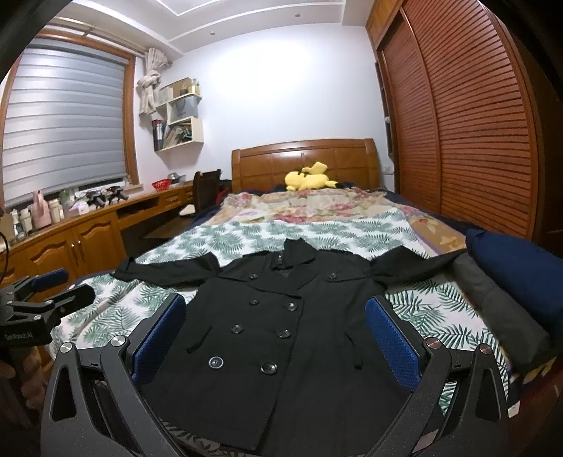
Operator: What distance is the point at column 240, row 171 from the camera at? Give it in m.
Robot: 2.110
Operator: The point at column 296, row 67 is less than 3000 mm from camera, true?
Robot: yes
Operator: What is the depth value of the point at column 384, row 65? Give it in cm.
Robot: 124.7
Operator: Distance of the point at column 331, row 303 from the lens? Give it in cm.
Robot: 43.1
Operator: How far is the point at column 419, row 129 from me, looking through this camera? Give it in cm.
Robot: 105.7
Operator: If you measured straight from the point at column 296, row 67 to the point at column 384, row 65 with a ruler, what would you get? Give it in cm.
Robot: 93.6
